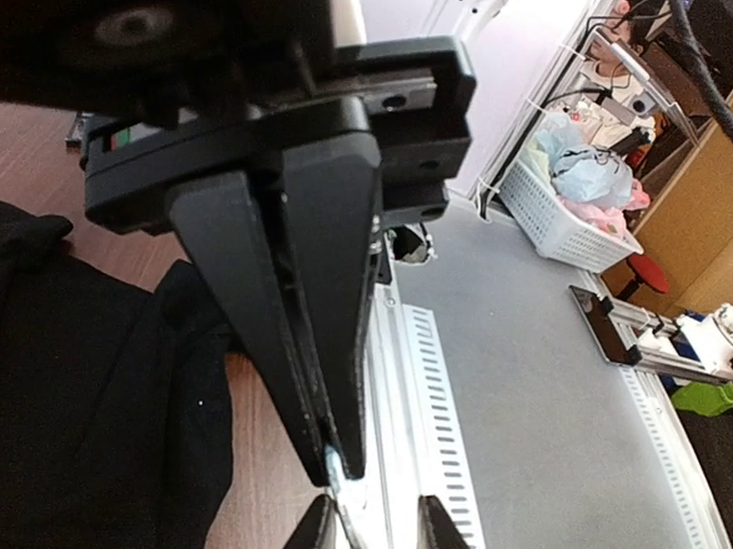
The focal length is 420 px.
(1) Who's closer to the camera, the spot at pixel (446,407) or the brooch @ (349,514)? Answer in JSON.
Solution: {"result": "brooch @ (349,514)"}
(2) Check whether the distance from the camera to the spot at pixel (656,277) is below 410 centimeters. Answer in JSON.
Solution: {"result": true}
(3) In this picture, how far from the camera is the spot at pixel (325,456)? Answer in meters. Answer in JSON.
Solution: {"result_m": 0.092}
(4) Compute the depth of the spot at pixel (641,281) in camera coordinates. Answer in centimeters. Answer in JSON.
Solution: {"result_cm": 196.1}
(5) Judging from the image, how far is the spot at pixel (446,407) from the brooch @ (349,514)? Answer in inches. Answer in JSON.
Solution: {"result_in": 11.9}
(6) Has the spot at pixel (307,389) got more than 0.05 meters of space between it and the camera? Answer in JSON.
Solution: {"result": true}
